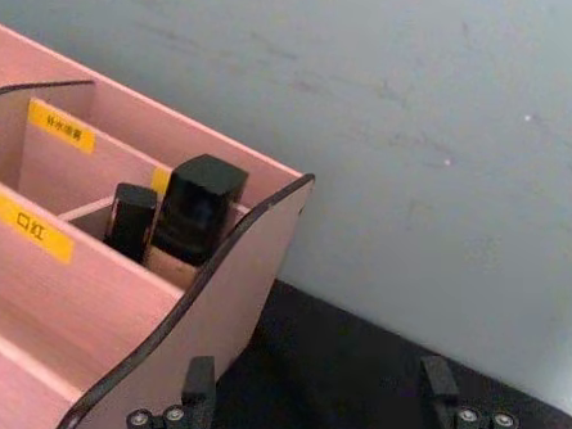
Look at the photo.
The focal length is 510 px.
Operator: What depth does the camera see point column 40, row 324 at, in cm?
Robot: 25.5 cm.
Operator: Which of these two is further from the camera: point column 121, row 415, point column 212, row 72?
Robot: Point column 212, row 72.
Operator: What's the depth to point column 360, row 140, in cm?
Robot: 39.2 cm.
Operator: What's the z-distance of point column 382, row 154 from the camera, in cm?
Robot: 39.1 cm.
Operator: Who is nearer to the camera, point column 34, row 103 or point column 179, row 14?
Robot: Point column 34, row 103.
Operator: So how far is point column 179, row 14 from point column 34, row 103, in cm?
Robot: 15.1 cm.
